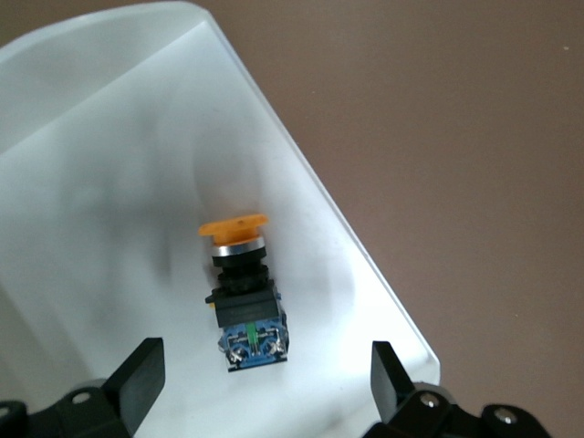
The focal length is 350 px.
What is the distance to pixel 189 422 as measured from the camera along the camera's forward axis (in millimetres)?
214

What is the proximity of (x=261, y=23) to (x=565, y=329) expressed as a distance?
51.8 centimetres

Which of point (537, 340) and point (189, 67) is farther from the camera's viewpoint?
point (537, 340)

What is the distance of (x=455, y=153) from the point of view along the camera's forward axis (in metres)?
0.420

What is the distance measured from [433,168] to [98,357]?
38.2cm

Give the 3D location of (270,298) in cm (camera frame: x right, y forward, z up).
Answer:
(-1.3, 18.7, -4.1)

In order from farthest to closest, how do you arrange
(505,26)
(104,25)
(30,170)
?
(505,26) → (30,170) → (104,25)

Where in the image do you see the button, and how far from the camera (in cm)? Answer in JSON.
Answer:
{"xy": [242, 292], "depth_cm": 18.8}

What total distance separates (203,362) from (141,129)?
0.146 meters

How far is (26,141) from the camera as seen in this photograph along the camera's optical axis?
0.208 metres

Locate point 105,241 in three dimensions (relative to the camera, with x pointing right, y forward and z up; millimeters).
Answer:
(-115, 213, -13)

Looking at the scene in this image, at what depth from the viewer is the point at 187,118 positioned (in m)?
0.211

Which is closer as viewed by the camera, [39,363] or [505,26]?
[39,363]

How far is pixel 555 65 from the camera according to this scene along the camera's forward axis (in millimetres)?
416

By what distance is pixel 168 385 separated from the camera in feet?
0.699

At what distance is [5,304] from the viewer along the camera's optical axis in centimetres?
20.9

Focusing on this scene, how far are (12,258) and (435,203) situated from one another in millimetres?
401

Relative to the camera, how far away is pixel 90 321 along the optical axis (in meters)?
0.214
